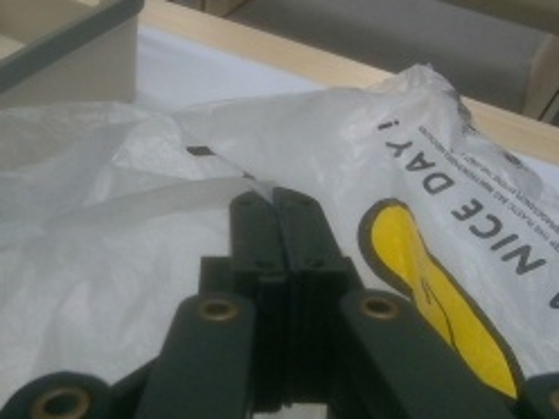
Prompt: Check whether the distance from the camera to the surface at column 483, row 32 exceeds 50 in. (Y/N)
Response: Y

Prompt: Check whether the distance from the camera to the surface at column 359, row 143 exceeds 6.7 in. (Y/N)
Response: Y

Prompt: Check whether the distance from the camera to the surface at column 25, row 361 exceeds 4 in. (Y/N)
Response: Y

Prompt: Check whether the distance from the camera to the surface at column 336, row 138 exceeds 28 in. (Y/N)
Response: N

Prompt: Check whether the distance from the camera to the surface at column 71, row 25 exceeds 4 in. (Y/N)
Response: Y

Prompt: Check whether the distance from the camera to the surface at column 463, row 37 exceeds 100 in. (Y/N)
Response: N

